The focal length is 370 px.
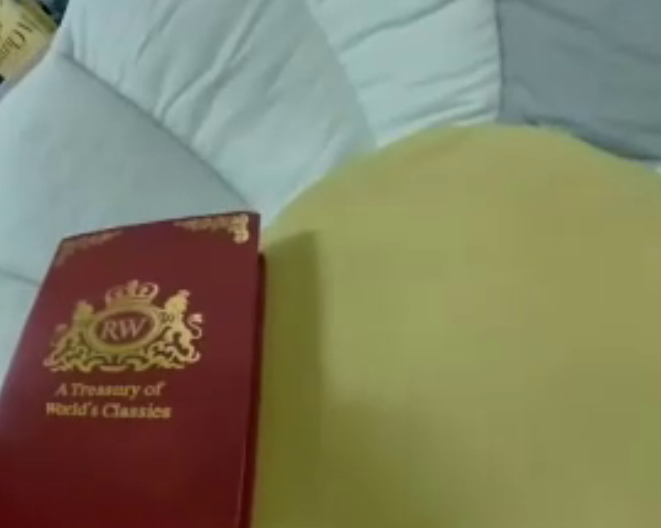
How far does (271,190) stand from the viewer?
1.162 ft

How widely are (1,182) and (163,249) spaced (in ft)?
0.738

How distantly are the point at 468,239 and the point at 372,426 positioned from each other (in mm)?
125

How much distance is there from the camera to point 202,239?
0.239m

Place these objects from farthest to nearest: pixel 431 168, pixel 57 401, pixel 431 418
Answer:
pixel 431 168 → pixel 431 418 → pixel 57 401

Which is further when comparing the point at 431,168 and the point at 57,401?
the point at 431,168

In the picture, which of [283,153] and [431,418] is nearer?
[431,418]

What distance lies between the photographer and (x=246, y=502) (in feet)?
0.397

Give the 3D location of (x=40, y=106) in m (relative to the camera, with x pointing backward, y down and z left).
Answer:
(-0.297, -0.179, 0.262)

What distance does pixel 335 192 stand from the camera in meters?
0.315

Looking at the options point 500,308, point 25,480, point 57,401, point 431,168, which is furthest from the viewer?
point 431,168

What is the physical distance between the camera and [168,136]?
33.7cm

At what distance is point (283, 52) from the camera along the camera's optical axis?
330mm

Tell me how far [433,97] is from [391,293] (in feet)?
0.624

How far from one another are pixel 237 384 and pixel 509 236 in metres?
0.177

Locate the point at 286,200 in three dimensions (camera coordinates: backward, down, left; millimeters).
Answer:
(-355, -59, 38)

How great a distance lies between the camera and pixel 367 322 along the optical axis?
221 millimetres

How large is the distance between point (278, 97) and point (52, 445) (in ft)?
1.067

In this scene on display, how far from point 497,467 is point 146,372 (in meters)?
0.164

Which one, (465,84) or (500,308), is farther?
(465,84)

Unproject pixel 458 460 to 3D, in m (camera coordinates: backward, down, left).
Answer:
(-0.160, 0.083, -0.063)

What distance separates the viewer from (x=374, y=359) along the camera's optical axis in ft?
0.672

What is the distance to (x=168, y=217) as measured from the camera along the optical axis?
1.040 feet
